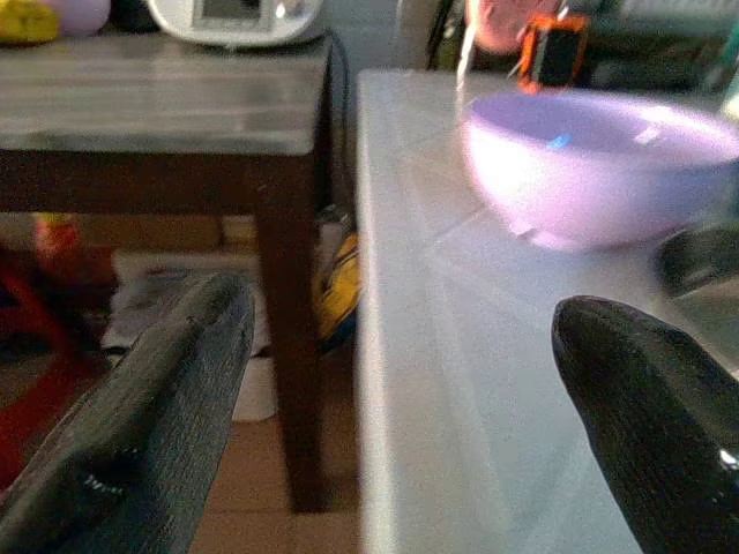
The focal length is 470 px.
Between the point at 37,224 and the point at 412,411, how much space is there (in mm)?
1134

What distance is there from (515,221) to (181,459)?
9.27 inches

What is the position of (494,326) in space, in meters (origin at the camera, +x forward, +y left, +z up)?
(0.208, -0.053, -0.022)

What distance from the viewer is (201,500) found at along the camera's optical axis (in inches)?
3.00

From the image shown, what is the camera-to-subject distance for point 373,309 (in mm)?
219

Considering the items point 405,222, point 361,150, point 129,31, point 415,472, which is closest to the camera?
point 415,472

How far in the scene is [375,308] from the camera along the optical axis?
218 millimetres

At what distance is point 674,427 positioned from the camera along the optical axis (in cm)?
6.5

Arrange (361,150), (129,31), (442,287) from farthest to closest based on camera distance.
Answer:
1. (129,31)
2. (361,150)
3. (442,287)

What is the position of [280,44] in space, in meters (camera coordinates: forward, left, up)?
(0.706, 0.145, 0.350)

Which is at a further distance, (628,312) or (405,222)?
(405,222)

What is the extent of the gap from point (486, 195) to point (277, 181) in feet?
0.801

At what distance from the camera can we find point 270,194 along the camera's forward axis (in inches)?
18.21

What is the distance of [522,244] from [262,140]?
0.858 ft

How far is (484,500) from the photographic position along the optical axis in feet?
0.454

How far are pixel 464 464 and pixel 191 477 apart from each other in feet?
0.330

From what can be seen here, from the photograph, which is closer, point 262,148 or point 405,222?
point 405,222

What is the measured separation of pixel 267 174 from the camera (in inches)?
17.55

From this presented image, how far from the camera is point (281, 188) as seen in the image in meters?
0.457

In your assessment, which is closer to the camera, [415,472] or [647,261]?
[415,472]

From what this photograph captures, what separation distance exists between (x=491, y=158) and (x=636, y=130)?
12.6 cm

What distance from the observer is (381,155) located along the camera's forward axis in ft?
1.285

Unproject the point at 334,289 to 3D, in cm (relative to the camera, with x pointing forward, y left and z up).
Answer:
(88.6, 7.8, -2.5)
